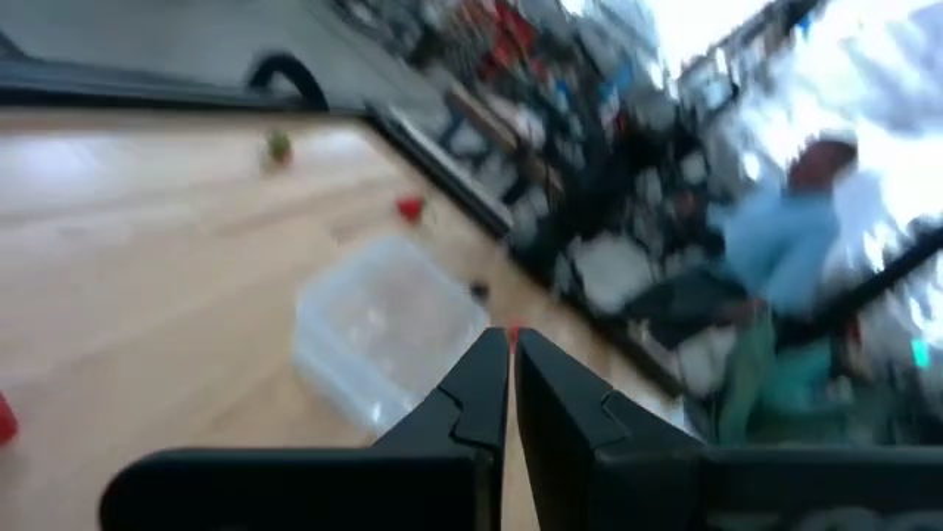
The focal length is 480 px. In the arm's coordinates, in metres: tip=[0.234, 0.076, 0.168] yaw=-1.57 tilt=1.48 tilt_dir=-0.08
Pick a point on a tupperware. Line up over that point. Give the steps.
Tupperware: pixel (380, 339)
Where the gripper would land: below the picture
Gap right in the picture ≈ 0.034 m
Gap up in the picture ≈ 0.234 m
Picture right, in the arm's axes = (cos(yaw), sin(yaw)) = (cos(-1.57), sin(-1.57)) = (0.001, -1.000)
Picture up, in the arm's axes = (-sin(yaw), cos(yaw)) = (1.000, 0.001)
Move = gap right · picture right + gap up · picture up = 0.034 · (0.001, -1.000) + 0.234 · (1.000, 0.001) = (0.234, -0.034) m
Goal = tip + move = (0.234, 0.076) + (0.234, -0.034) = (0.468, 0.042) m
Distance to move = √(0.234² + (-0.034)²) = 0.236 m
Lined up before the move (within 0.02 m)? 0.236 ≥ 0.02, so no
